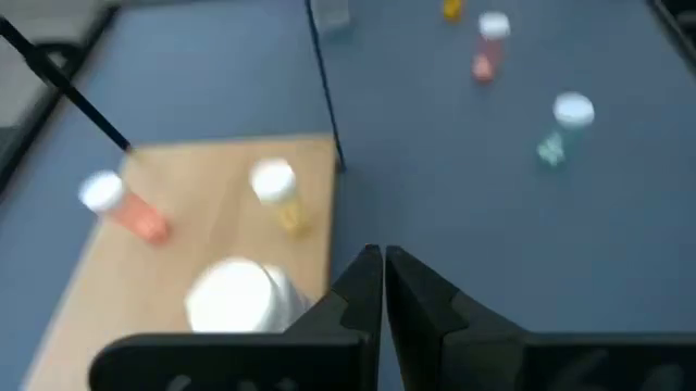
Query: What's farther from the viewpoint: point column 74, row 234 or point column 138, row 273?
Result: point column 74, row 234
Query: Guess how far point column 294, row 211 is from the lens.
Result: ~232 millimetres
Query: How far into the scene is point column 393, row 79, counting from the camera?
Result: ~394 millimetres
Query: Depth of point column 578, row 86 from the viewer?
Result: ~358 millimetres
Query: How far is point column 393, row 79 to point column 74, row 234?
Result: ~362 millimetres
Query: Point column 472, row 55 — depth?
Result: ~398 millimetres
